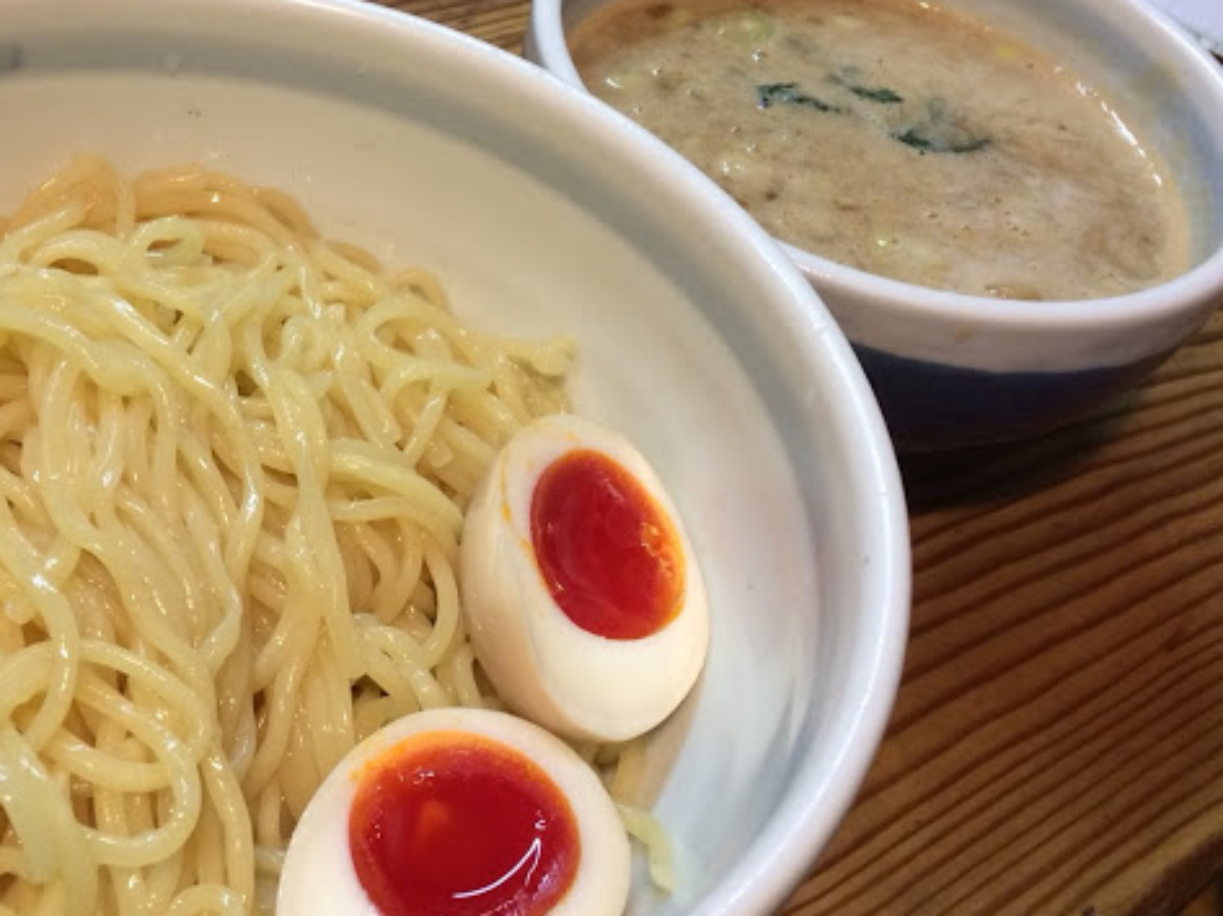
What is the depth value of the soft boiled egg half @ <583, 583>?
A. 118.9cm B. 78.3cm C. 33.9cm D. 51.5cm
C.
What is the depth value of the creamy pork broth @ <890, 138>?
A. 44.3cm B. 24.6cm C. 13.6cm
A.
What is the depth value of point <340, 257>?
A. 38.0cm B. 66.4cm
A.
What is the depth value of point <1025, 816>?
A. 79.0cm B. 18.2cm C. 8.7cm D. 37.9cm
D.
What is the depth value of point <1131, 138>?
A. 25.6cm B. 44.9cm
B.
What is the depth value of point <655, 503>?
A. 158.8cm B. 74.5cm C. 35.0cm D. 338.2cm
C.
